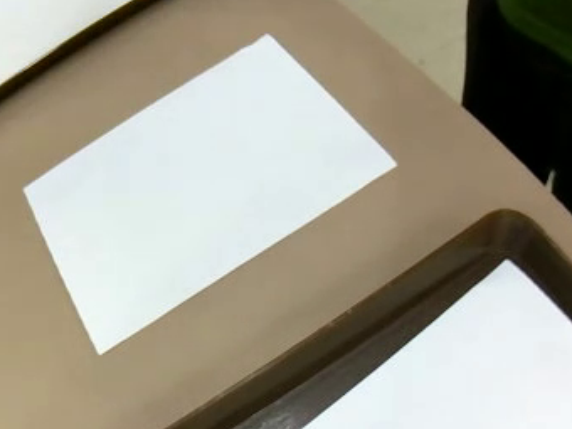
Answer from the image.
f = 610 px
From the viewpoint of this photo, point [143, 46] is 64cm away.
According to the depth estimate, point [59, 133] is 60cm from the camera.
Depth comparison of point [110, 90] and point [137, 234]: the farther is point [110, 90].
